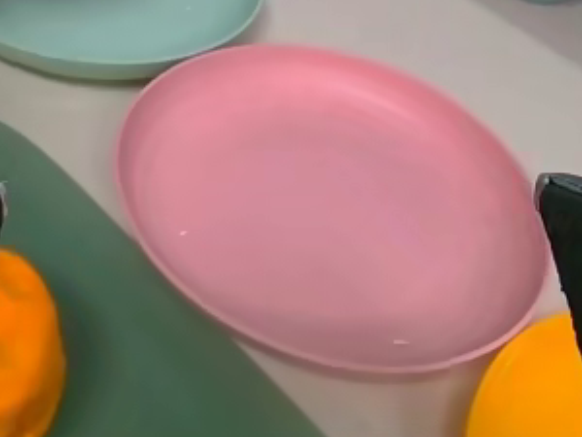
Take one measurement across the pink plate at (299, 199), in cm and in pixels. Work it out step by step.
Real size ≈ 19.4 cm
Edges: (119, 148), (544, 269)
Size in the image = √((544 − 119)² + (269 − 148)²) = 442 px
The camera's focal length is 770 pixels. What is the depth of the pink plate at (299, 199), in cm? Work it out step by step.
Depth = focal length × real size / size in the image = 770 × 19.4 / 442 = 33.8 cm
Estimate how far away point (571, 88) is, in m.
0.475
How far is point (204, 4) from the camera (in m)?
0.464
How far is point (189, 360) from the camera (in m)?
0.284
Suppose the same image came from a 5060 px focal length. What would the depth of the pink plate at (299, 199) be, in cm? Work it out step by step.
Depth = focal length × real size / size in the image = 5060 × 19.4 / 442 = 222.1 cm
